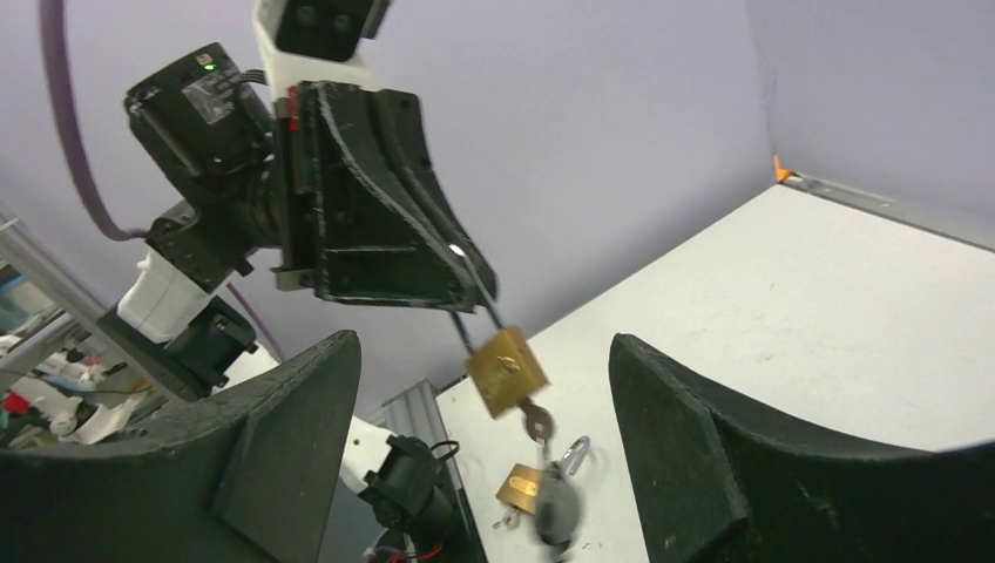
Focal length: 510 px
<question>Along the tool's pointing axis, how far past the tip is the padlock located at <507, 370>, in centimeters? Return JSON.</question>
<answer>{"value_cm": 1.3}</answer>
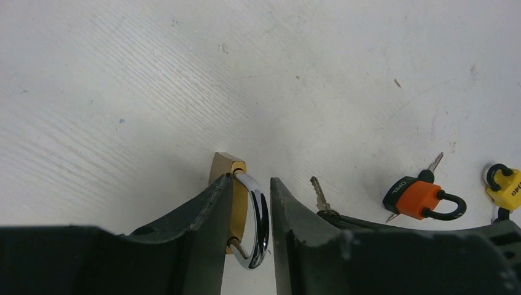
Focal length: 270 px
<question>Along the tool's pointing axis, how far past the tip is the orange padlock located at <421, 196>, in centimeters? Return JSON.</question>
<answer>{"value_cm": 5.6}</answer>
